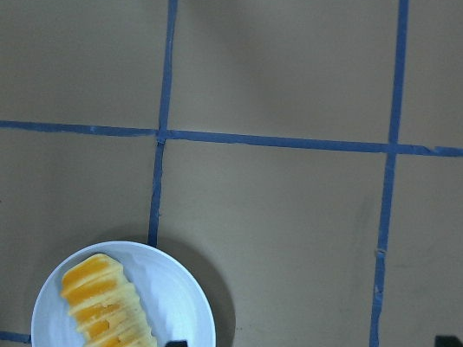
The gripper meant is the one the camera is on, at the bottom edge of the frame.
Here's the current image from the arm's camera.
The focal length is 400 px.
1. How far are the pincers' tips from the plate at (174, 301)? (in cm)
30.4
2. Before grasping the bread, does the gripper need to go left? Return a boolean.
True
3. How far forward until the jaws are level with the bread? (in cm)
23.0
